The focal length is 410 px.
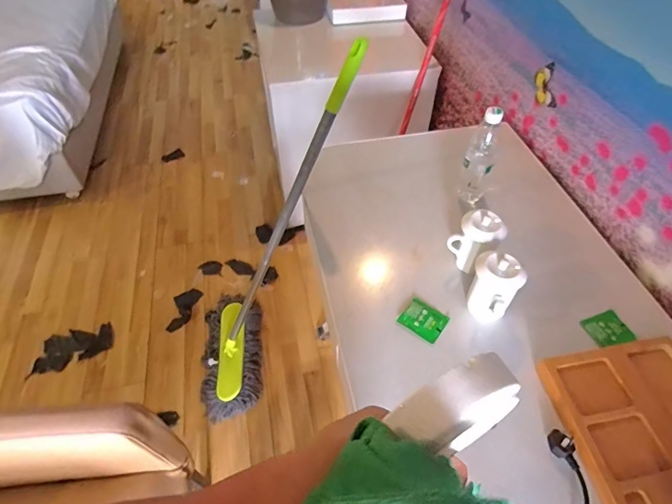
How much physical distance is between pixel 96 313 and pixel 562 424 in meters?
1.247

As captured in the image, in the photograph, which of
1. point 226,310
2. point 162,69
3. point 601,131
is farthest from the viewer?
point 162,69

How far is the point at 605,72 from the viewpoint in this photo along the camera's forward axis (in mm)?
699

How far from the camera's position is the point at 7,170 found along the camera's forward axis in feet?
4.270

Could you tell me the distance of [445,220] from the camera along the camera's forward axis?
0.784 m

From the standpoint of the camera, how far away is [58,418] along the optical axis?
63.6cm

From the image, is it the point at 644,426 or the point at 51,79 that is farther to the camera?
the point at 51,79

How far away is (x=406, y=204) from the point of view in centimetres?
80.8

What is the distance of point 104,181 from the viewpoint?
1488 mm

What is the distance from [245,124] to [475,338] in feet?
4.610

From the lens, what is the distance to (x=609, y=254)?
73.2cm

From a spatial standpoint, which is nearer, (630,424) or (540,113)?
(630,424)

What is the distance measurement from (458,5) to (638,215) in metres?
0.687

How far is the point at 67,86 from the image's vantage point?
1.272 m

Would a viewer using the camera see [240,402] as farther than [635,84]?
Yes

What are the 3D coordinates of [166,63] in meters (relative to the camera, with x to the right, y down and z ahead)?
(-0.739, -0.828, 1.826)

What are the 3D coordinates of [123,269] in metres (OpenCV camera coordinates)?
(-0.686, 0.056, 1.356)

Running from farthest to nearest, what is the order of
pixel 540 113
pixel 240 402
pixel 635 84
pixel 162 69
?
pixel 162 69
pixel 240 402
pixel 540 113
pixel 635 84

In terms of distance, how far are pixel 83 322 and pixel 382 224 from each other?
983 millimetres

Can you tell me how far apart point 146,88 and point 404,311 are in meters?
1.606

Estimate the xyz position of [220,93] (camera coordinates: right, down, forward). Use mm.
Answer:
(-497, -685, 1787)

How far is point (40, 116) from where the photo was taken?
3.946 ft

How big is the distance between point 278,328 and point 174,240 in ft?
1.561
